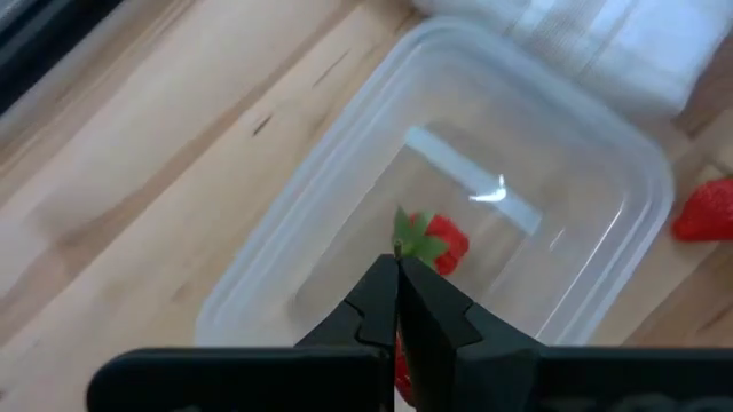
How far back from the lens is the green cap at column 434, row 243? In this image, the depth of the green cap at column 434, row 243 is roughly 6.3 inches.
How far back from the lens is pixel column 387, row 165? In this image, the depth of pixel column 387, row 165 is roughly 7.7 inches.
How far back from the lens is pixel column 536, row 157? In this image, the depth of pixel column 536, row 157 is roughly 7.6 inches.
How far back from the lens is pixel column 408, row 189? In this image, the depth of pixel column 408, row 189 is roughly 7.7 inches.
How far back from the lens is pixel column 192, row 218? In this image, the depth of pixel column 192, row 218 is roughly 7.7 inches.
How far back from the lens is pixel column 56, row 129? In this image, the depth of pixel column 56, row 129 is roughly 8.0 inches.
